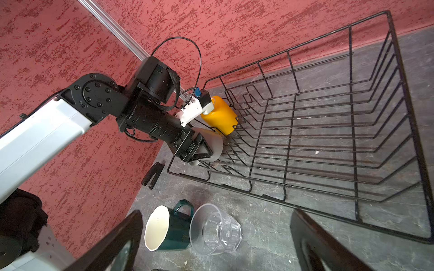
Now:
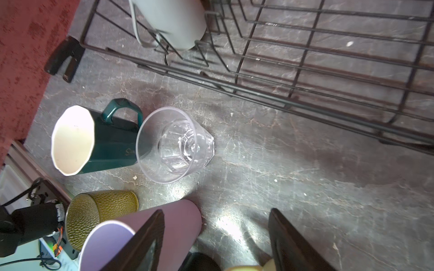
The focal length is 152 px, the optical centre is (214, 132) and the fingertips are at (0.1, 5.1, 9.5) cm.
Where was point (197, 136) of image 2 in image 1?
[228, 224]
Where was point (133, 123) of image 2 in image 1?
[187, 215]
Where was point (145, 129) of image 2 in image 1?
[194, 219]
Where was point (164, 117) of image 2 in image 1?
[206, 210]
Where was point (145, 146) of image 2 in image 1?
[195, 232]
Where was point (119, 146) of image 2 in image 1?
[179, 232]
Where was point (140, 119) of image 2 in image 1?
[192, 213]
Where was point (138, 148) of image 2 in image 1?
[190, 234]
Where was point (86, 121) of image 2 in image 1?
[164, 215]
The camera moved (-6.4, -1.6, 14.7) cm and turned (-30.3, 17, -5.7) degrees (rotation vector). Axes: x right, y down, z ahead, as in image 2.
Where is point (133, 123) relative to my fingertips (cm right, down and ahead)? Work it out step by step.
Same point in image 1: (187, 215)
Lens distortion: small
Without the rotation = (187, 215) rotated by (30.3, -17, 5.7) degrees = (138, 125)
Disparity in x = 138 − 133 = 5 px, too small to triangulate
Depth by eye ≈ 25.6 cm
Right of the camera = (x − centre x) × depth ÷ focal length = (133 − 214) × 25.6 ÷ 152 = -13.6 cm
Down from the camera = (y − centre y) × depth ÷ focal length = (123 − 132) × 25.6 ÷ 152 = -1.5 cm
From the fingertips = (right, down, depth) − fingertips = (-13.6, -1.5, 25.6) − (0.1, 5.1, 9.5) = (-13.7, -6.6, 16.1) cm
Would the fingertips close on that exact spot? no
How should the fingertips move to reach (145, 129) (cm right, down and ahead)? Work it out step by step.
Same point in image 1: (194, 219)
Lens distortion: small
Without the rotation = (194, 219) rotated by (30.3, -17, 5.7) degrees = (146, 129)
Disparity in x = 146 − 145 = 1 px, too small to triangulate
Depth by eye ≈ 19.5 cm
Right of the camera = (x − centre x) × depth ÷ focal length = (145 − 214) × 19.5 ÷ 152 = -8.9 cm
Down from the camera = (y − centre y) × depth ÷ focal length = (129 − 132) × 19.5 ÷ 152 = -0.4 cm
From the fingertips = (right, down, depth) − fingertips = (-8.9, -0.4, 19.5) − (0.1, 5.1, 9.5) = (-9.0, -5.5, 10.0) cm
Would the fingertips close on that exact spot? no
